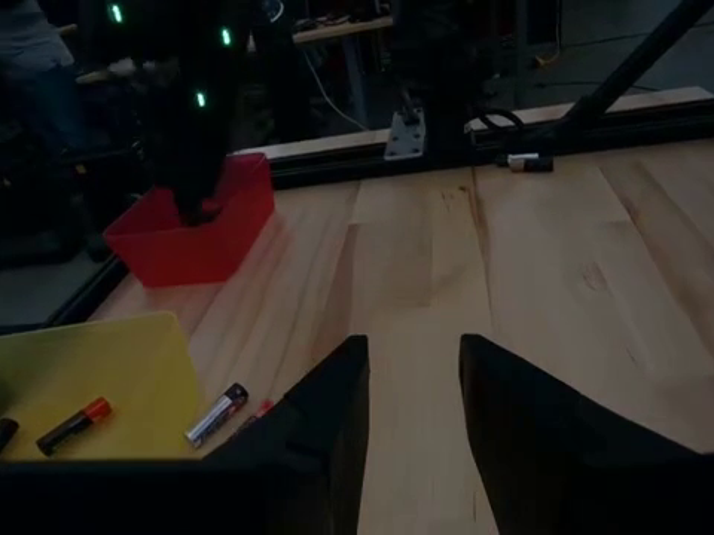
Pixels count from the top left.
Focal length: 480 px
The camera depth at the surface at (421, 468) is 0.276 meters.
Along the camera's viewing axis, the surface at (75, 130) is 2.891 meters out.
Comparing the surface at (269, 104) with the surface at (509, 338), the nearer to the camera is the surface at (509, 338).
The distance between the camera and the surface at (583, 222) comes out to 0.453 meters.
